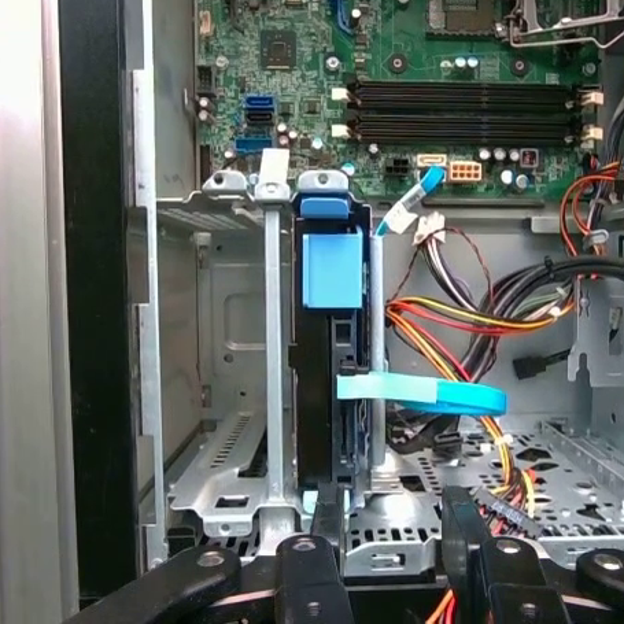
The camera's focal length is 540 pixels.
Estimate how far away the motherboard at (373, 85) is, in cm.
31.8
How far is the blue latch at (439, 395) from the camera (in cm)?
19.8
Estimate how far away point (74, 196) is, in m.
0.169
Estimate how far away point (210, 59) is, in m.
0.318
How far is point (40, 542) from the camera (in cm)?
35.1
